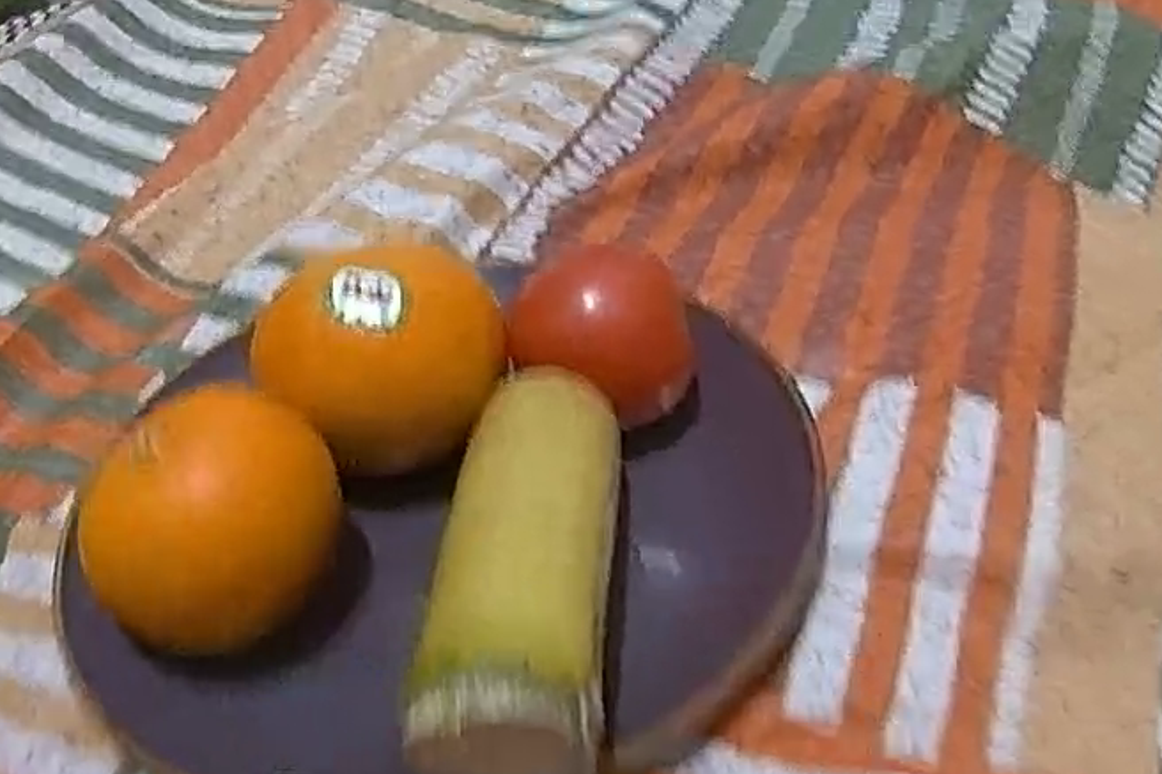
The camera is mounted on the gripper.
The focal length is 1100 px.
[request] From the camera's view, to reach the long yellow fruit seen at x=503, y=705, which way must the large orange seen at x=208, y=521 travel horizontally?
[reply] right
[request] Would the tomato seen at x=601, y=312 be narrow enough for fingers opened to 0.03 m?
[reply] no
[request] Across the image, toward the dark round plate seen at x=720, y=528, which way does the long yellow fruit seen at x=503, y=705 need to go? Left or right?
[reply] right
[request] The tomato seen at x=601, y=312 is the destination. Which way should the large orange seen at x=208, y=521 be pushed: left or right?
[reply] right
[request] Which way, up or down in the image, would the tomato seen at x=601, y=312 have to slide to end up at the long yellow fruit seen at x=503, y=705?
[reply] down
